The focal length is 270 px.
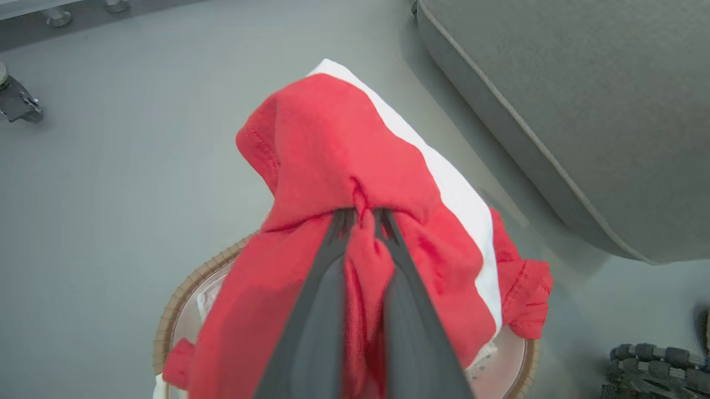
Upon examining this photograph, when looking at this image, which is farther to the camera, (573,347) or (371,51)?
(371,51)

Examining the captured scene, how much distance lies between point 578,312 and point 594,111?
1.122 feet

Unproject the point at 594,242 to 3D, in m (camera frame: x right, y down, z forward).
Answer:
(0.379, 0.048, 0.413)

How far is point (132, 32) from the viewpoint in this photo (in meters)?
0.488

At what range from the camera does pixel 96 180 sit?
0.392m

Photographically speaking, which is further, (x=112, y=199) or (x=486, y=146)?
(x=486, y=146)

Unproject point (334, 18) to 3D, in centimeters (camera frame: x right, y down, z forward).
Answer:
(-4.6, -42.9, 58.4)

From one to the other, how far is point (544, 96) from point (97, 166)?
66.1 centimetres

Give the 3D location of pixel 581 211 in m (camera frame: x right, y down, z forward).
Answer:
(0.337, 0.000, 0.392)

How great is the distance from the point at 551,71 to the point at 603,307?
42.3 centimetres

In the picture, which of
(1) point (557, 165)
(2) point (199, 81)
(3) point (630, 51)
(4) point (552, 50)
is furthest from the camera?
(2) point (199, 81)

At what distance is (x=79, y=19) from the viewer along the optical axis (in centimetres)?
47.9

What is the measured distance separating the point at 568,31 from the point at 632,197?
8.59 inches

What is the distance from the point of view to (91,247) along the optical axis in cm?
36.3

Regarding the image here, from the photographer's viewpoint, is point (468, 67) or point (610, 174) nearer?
point (610, 174)

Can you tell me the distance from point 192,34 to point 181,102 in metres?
0.165

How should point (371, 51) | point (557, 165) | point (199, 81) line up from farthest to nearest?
1. point (371, 51)
2. point (199, 81)
3. point (557, 165)

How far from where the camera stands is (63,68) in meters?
0.441

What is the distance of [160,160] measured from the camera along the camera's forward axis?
419 mm

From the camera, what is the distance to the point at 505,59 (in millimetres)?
378

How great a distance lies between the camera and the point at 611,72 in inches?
11.26

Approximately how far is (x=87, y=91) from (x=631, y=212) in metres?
0.845

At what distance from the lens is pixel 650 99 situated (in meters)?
0.268
